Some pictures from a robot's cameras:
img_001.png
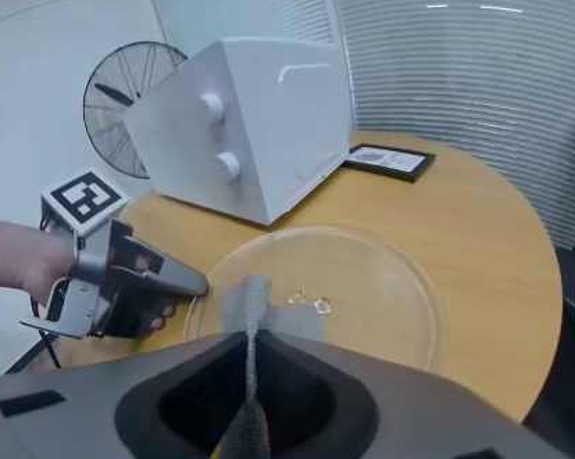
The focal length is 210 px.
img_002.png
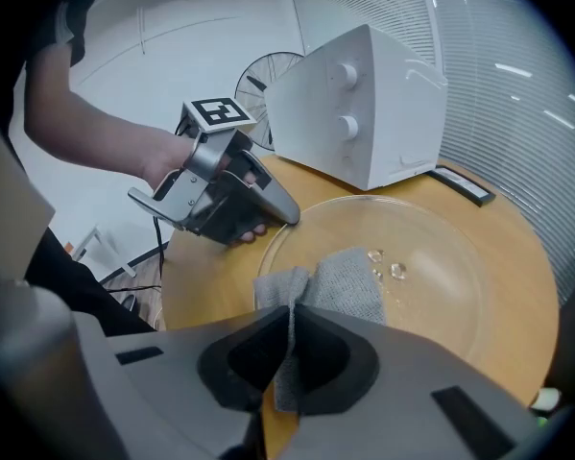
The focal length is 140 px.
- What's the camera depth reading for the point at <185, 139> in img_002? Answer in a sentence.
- The distance between the lens and the point at <185, 139> in img_002 is 12.4 cm.
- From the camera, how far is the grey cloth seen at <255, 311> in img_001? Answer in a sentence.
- The grey cloth seen at <255, 311> in img_001 is at a depth of 10.8 cm.
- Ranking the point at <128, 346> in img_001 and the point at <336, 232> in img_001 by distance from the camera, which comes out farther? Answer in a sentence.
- Of the point at <128, 346> in img_001 and the point at <336, 232> in img_001, the one farther from the camera is the point at <336, 232> in img_001.
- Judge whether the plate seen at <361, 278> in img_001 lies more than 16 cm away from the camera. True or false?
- True.
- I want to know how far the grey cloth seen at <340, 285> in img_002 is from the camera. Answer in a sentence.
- As far as I can tell, the grey cloth seen at <340, 285> in img_002 is 10.8 cm from the camera.
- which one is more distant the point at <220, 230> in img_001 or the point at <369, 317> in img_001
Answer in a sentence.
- Seen from the camera, of the point at <220, 230> in img_001 and the point at <369, 317> in img_001 the further one is the point at <220, 230> in img_001.
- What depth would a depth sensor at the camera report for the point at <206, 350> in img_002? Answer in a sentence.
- The camera depth at the point at <206, 350> in img_002 is 4.7 cm.
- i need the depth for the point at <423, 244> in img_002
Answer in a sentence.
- Along the camera's viewing axis, the point at <423, 244> in img_002 is 13.3 cm out.
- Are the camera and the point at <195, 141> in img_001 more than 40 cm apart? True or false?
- False.
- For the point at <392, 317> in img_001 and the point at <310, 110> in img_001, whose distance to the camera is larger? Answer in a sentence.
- Measured from the camera, the farther of the point at <392, 317> in img_001 and the point at <310, 110> in img_001 is the point at <310, 110> in img_001.
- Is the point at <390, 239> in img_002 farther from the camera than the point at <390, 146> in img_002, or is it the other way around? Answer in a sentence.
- In terms of distance to the camera, between the point at <390, 239> in img_002 and the point at <390, 146> in img_002 the larger belongs to the point at <390, 146> in img_002.
